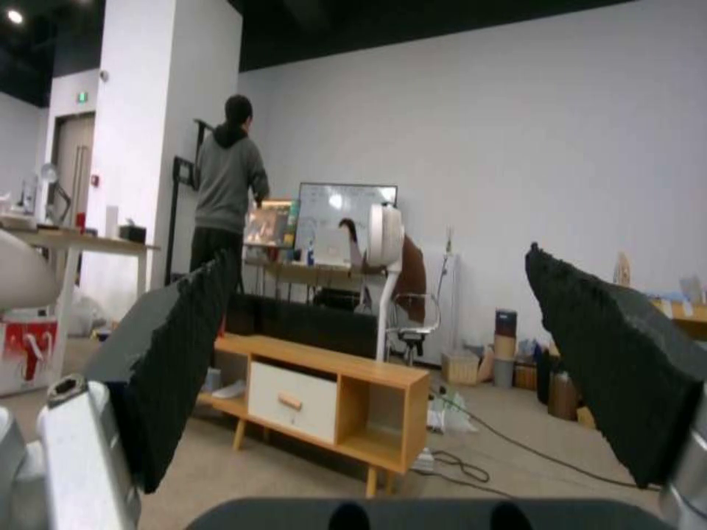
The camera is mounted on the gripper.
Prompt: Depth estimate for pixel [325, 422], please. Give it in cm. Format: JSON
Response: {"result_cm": 143.3}

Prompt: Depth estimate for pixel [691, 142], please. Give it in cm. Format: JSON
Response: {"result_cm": 332.0}

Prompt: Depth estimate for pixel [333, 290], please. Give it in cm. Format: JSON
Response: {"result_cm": 334.2}

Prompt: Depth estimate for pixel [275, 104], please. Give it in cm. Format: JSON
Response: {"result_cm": 555.3}

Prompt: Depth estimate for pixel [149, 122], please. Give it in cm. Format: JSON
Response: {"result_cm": 385.6}

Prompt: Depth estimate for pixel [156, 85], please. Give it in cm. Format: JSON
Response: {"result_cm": 384.0}

